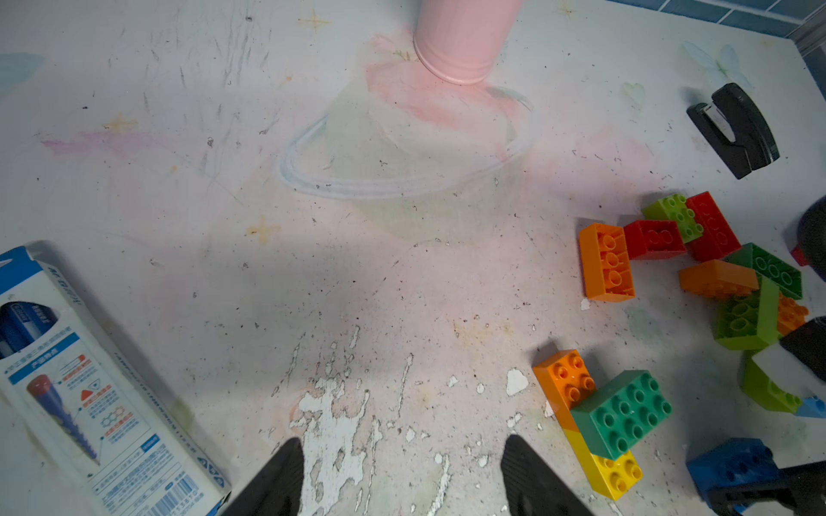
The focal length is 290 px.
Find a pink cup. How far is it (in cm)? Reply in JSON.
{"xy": [463, 29], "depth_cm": 26.0}
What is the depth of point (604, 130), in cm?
33.3
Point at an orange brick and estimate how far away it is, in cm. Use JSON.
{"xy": [566, 382], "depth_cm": 22.3}
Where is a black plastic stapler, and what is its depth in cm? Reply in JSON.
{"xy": [732, 151], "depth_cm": 35.0}
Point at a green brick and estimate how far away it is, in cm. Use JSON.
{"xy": [621, 413], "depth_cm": 20.0}
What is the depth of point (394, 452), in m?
0.204
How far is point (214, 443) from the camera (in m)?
0.186
